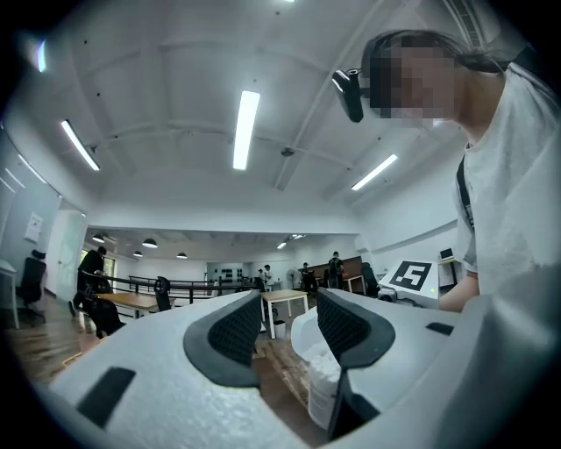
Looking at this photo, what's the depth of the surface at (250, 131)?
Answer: Roughly 1.39 m.
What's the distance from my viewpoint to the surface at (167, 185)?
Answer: Roughly 2.39 m.
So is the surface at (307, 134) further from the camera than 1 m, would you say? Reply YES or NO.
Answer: YES.
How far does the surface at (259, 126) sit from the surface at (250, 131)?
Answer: Roughly 0.94 m.
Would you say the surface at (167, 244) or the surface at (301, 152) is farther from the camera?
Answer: The surface at (167, 244).
